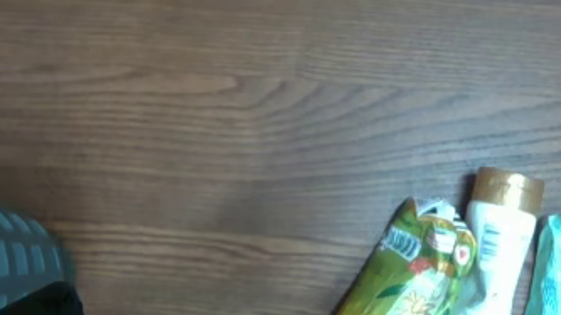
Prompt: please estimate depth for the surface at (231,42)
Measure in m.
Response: About 0.453 m.

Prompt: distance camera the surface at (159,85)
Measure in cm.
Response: About 45.4 cm.

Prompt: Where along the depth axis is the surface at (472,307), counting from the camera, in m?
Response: About 0.354 m.

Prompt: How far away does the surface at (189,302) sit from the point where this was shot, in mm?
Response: About 425 mm.

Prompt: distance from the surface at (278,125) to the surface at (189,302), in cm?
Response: About 14.7 cm.

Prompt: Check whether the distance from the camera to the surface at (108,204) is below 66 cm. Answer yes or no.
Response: Yes.

